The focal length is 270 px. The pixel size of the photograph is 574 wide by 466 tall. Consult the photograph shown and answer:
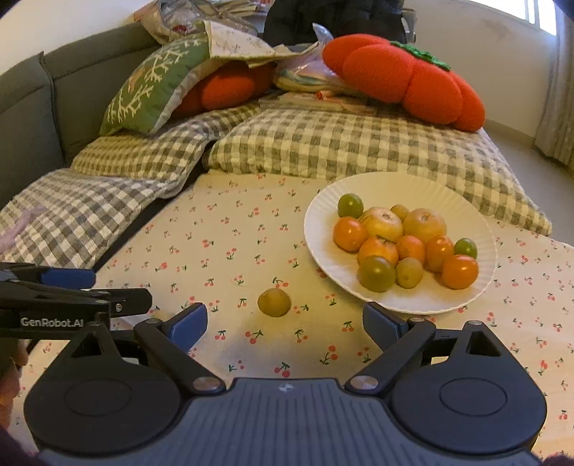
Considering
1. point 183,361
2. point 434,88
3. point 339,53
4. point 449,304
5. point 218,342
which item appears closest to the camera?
point 183,361

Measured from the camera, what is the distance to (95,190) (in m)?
0.36

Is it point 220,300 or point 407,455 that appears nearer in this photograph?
point 407,455

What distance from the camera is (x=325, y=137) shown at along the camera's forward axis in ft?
1.28

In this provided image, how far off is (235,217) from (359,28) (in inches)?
37.29

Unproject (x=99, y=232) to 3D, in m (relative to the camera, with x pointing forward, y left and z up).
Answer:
(0.317, 0.266, 0.017)

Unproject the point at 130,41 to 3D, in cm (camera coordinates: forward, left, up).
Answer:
(63.3, 56.1, 73.9)

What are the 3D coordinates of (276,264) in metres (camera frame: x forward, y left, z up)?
(0.294, 0.009, -0.022)

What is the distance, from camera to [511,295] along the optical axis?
0.729 feet

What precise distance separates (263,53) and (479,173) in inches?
19.95

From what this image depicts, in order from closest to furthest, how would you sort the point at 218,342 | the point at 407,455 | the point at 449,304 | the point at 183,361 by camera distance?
1. the point at 407,455
2. the point at 183,361
3. the point at 449,304
4. the point at 218,342

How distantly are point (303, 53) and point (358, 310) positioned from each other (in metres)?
0.59

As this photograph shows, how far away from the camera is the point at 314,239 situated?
0.26 m

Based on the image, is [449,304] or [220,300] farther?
[220,300]

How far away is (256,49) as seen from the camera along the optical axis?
0.50 metres

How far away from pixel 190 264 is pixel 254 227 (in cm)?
9.6

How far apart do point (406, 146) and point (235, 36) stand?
19.03 inches

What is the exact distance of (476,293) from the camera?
0.18 metres

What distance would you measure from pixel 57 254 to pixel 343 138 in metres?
0.46

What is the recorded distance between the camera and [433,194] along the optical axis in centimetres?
29.9

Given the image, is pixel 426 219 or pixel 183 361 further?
pixel 426 219

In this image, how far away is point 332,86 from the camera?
1.716 ft

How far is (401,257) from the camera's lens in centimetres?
23.7
